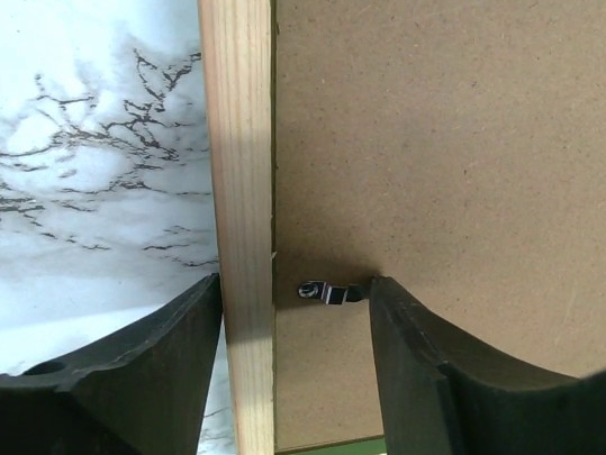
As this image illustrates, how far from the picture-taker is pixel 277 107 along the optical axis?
12.3 cm

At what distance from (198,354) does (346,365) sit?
3.50 inches

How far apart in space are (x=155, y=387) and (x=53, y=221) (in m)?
0.07

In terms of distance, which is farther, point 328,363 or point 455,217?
point 328,363

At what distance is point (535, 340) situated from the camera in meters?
0.20

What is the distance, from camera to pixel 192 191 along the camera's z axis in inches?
5.25

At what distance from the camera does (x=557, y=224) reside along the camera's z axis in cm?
16.7

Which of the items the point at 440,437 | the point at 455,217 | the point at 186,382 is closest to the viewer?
the point at 440,437

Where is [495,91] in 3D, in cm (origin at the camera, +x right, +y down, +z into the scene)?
(5.9, -4.2, 13.3)

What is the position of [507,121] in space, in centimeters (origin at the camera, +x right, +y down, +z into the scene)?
(6.6, -3.4, 14.0)

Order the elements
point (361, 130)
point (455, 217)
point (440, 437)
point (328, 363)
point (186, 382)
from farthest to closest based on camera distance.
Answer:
point (328, 363) → point (455, 217) → point (361, 130) → point (186, 382) → point (440, 437)

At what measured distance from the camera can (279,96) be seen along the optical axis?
0.401 ft

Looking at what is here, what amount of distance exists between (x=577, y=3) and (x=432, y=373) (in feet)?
0.39

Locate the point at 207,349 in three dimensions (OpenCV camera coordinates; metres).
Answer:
(-0.027, 0.035, 0.126)

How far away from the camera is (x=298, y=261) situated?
6.03 inches

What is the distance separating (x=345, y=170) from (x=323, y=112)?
0.066 ft

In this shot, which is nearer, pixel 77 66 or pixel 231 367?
pixel 77 66

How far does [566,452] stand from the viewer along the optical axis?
0.133 feet

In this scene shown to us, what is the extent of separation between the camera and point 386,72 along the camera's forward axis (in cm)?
12.4

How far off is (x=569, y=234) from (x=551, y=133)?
0.05m

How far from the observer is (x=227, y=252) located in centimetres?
13.1

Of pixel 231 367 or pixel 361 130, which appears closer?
pixel 361 130

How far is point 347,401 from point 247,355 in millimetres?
70
